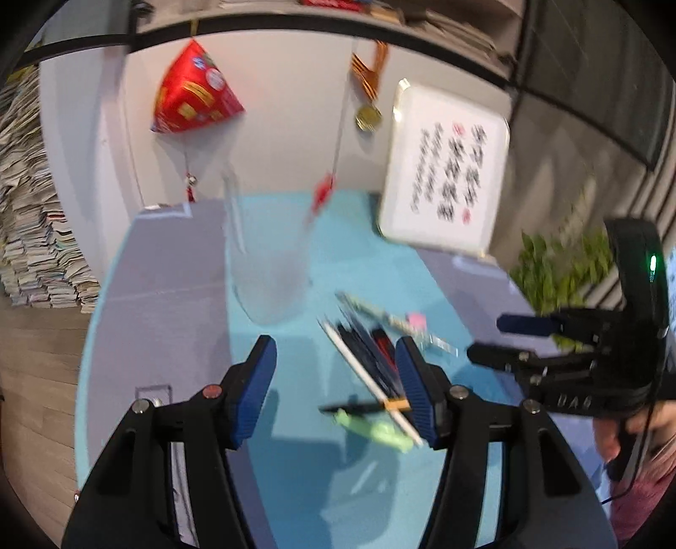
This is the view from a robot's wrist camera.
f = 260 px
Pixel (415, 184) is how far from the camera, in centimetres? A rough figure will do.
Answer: 33 cm
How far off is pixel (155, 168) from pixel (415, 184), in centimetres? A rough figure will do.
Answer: 58 cm
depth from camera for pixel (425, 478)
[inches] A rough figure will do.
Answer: 6 in
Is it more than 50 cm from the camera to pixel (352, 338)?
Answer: no
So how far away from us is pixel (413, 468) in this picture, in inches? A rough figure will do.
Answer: 6 in
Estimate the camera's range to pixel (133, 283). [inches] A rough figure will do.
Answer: 9 in
